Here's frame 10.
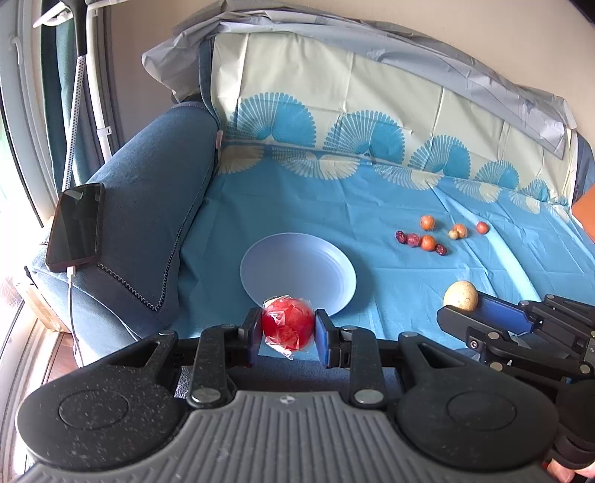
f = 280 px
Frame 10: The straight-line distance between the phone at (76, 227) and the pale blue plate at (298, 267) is 360 mm.
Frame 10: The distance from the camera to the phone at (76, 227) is 273 mm.
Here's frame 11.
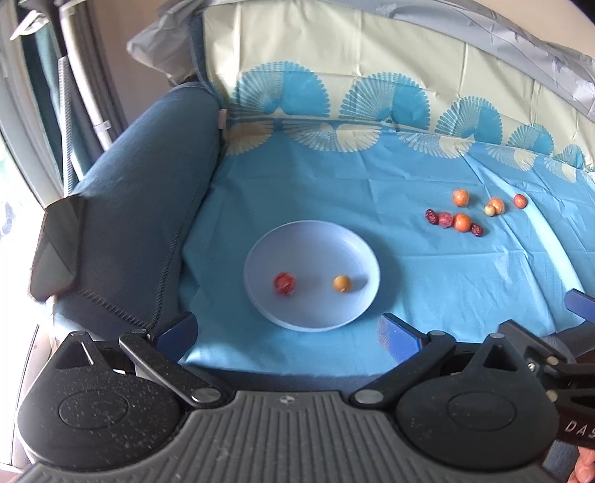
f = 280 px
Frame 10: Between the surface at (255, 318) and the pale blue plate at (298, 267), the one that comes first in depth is the surface at (255, 318).
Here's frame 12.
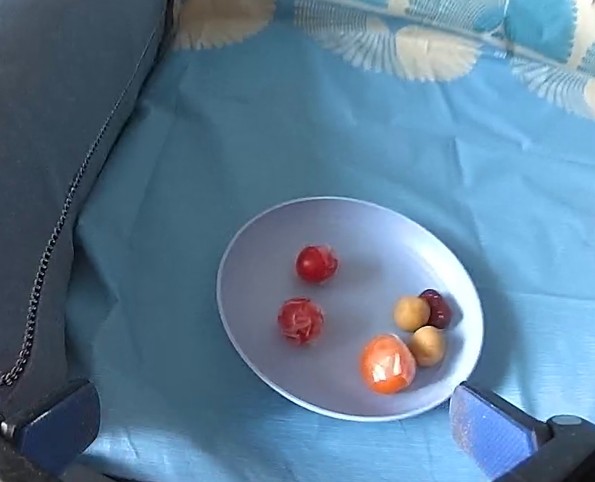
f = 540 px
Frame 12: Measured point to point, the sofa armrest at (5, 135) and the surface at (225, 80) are 327 mm apart.
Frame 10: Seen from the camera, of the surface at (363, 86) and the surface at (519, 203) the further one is the surface at (519, 203).
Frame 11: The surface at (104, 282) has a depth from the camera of 258 mm.
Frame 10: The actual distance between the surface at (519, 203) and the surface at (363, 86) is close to 760 mm.
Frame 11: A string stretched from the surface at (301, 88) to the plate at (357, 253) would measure 469 mm.
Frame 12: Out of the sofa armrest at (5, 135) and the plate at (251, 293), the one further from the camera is the plate.
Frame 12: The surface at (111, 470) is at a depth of 275 mm.
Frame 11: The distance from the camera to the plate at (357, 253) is 423 mm.
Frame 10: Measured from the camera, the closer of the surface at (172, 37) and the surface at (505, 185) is the surface at (172, 37).
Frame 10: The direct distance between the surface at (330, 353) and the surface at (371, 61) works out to 826 mm.
